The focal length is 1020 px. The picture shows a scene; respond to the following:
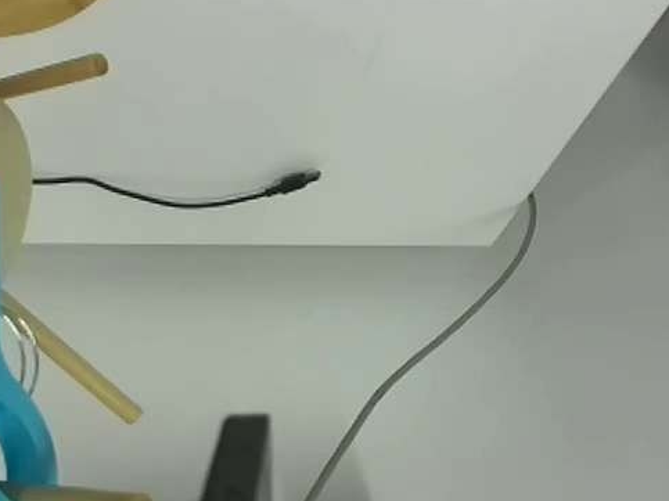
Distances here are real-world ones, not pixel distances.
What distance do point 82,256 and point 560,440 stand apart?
0.44m

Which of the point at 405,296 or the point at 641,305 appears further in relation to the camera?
the point at 641,305

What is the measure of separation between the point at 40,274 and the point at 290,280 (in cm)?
20.7

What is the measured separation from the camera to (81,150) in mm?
693

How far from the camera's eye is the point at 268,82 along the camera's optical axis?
0.67 meters

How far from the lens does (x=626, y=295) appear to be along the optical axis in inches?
39.30

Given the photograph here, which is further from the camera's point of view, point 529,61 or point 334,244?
point 334,244

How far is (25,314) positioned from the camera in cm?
41.7

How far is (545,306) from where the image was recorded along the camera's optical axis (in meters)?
0.96

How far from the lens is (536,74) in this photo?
0.71 meters

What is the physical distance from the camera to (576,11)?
0.67 metres

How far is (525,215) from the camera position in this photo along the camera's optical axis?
1004 mm

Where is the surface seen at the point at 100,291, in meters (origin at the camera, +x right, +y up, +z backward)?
(-0.189, -0.034, -0.822)

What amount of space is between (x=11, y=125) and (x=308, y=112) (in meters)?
0.33

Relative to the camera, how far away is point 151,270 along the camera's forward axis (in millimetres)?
847

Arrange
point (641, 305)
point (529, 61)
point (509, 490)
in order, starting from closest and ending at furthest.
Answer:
point (529, 61)
point (509, 490)
point (641, 305)

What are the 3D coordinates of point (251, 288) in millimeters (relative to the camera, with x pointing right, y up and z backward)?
(-71, -33, -864)

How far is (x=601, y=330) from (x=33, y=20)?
0.61 metres

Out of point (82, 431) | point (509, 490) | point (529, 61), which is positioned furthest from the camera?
point (509, 490)

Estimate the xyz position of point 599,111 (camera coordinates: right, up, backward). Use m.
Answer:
(0.294, 0.154, -1.137)

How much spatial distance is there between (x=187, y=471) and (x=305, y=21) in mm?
346

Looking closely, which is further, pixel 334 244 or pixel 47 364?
pixel 334 244

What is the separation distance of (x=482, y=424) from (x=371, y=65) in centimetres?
34.5
